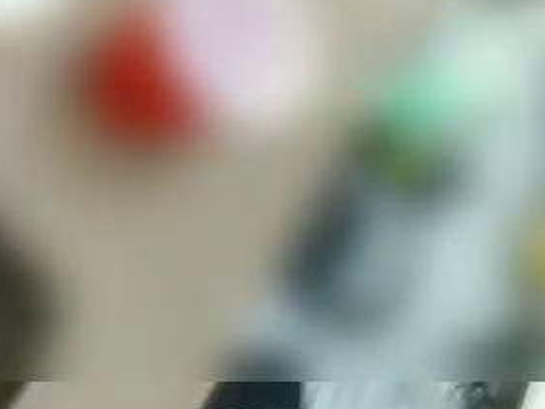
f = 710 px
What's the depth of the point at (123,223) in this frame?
That's 40.6 centimeters.
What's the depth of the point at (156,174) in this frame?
That's 42.7 centimeters.
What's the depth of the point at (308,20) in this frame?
That's 54.1 centimeters.
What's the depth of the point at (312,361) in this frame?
That's 69.7 centimeters.
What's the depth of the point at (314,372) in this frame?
That's 69.9 centimeters.
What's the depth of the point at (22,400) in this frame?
That's 34.6 centimeters.
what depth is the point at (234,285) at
45.7 centimeters, roughly.
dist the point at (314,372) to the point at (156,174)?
About 35.0 centimeters apart.
